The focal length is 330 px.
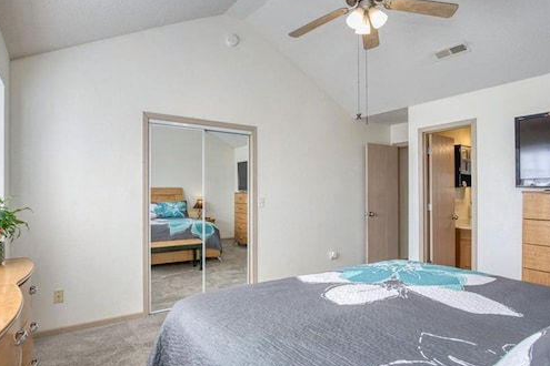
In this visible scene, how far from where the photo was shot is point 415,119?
14.3 ft

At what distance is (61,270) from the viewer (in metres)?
3.06

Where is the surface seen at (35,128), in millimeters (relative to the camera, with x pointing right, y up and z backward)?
(-2065, 471, -3001)

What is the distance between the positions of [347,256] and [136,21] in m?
3.87

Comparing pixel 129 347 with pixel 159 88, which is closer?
pixel 129 347

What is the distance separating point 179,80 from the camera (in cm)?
368

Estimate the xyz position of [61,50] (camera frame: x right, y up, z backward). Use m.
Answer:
(-1.90, 1.18, -3.12)

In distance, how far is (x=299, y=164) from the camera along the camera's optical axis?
177 inches

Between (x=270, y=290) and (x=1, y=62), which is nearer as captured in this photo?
(x=270, y=290)

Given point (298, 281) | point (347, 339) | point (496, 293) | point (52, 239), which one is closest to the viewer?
point (347, 339)

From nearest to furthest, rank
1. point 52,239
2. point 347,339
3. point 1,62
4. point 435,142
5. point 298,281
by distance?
1. point 347,339
2. point 298,281
3. point 1,62
4. point 52,239
5. point 435,142

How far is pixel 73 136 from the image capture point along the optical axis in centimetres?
315

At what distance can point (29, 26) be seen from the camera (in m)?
2.50

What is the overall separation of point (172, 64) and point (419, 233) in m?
3.62

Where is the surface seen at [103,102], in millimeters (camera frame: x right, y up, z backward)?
(-1620, 762, -3283)

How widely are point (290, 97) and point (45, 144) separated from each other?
2.77 m

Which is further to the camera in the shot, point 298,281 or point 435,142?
point 435,142

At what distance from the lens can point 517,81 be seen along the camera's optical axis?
11.0 ft

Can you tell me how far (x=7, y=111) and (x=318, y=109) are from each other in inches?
133

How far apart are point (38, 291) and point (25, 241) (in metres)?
0.45

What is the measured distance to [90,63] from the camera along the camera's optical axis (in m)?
3.23

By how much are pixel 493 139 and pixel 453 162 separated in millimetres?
1298

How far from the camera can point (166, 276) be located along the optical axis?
364 cm
